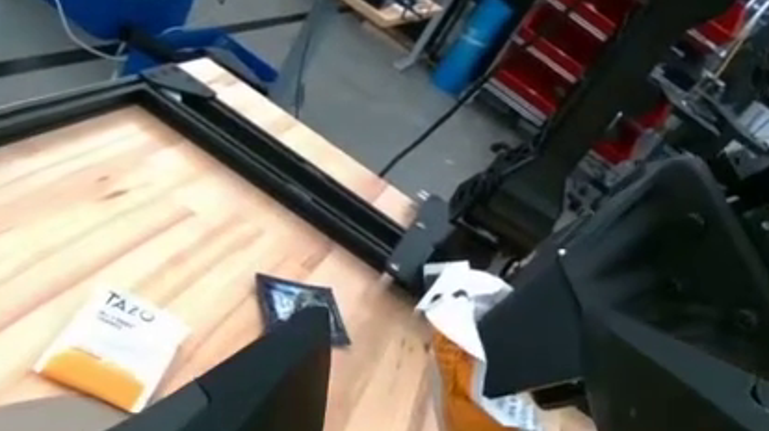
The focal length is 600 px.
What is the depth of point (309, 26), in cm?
201.9
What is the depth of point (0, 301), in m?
0.365
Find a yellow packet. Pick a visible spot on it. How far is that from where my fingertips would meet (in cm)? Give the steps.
Where the fingertips would meet: pixel (460, 337), depth ≈ 11.0 cm
Yellow packet: pixel (108, 357), depth ≈ 37.4 cm
Forward = object depth - fingertip depth = 37.4 - 11.0 = 26.4 cm
Right of the fingertips ≈ -19.5 cm
Down from the fingertips ≈ 5.9 cm
Total distance = √(forward² + right² + down²) = √(26.4² + (-19.5)² + 5.9²) = 33.3 cm
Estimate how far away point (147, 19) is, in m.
2.420
